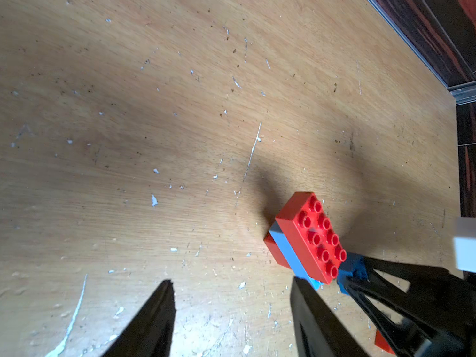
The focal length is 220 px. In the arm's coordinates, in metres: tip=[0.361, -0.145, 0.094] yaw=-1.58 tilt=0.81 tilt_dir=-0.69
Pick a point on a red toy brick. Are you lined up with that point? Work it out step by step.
Red toy brick: at (304, 223)
Where the gripper would land if it went straight down: (229, 289)
Offset right in the image ≈ 0.079 m
Offset up in the image ≈ 0.020 m
Image right, in the arm's axes = (cos(yaw), sin(yaw)) = (cos(-1.58), sin(-1.58)) = (-0.009, -1.000)
Image up, in the arm's axes = (-sin(yaw), cos(yaw)) = (1.000, -0.009)
Move = offset right * image right + offset up * image up = 0.079 * (-0.009, -1.000) + 0.020 * (1.000, -0.009) = (0.019, -0.079) m
Target = tip + move = (0.361, -0.145) + (0.019, -0.079) = (0.380, -0.224) m
Length of the move = sqrt(0.019^2 + (-0.079)^2) = 0.081 m
Lined up (within 0.02 m)? 0.081 >= 0.02, so no
